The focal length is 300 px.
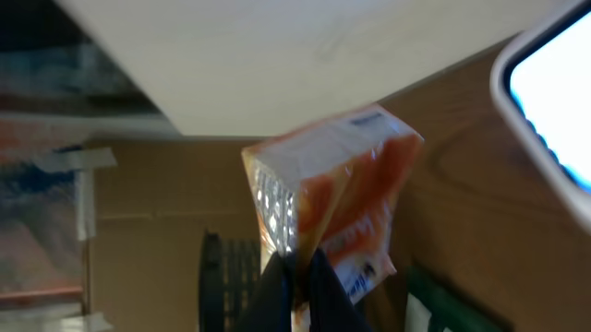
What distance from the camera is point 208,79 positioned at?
0.383 m

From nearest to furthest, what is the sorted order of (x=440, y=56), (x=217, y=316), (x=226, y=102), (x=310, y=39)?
(x=310, y=39) → (x=440, y=56) → (x=217, y=316) → (x=226, y=102)

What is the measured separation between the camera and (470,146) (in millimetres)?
299

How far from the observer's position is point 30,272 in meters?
0.813

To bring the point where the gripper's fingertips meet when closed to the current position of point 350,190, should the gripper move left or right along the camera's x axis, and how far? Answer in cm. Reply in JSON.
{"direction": "right", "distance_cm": 1.8}

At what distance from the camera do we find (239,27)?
251 mm

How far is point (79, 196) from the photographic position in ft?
2.731

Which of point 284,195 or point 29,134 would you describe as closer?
point 284,195

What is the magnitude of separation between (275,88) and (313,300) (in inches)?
14.95

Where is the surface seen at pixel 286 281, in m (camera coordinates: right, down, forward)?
(-0.002, 0.031, 0.078)

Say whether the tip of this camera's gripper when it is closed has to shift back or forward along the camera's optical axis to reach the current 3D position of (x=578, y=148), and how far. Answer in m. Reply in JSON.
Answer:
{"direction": "forward", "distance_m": 0.052}

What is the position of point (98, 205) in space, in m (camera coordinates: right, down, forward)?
(-0.548, 0.114, 0.838)

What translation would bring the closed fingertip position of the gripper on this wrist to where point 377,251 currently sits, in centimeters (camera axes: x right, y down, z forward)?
(3.4, 0.0, 2.6)

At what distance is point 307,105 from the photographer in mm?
514

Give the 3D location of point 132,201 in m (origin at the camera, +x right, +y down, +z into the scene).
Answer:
(-0.457, 0.105, 0.850)

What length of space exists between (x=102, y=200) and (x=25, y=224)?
0.209 metres

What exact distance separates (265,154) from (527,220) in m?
0.257

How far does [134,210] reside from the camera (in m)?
0.851

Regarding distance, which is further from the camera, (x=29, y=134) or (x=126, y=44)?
(x=29, y=134)

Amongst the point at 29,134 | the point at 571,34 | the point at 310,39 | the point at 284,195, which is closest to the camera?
the point at 284,195

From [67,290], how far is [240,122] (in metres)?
0.696

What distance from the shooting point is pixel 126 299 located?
0.840m

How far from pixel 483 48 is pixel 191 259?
84.7 centimetres

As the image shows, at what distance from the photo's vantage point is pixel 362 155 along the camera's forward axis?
0.089 meters

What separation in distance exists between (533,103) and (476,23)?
4.54 inches

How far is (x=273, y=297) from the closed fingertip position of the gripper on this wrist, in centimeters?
3.0

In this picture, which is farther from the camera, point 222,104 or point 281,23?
point 222,104
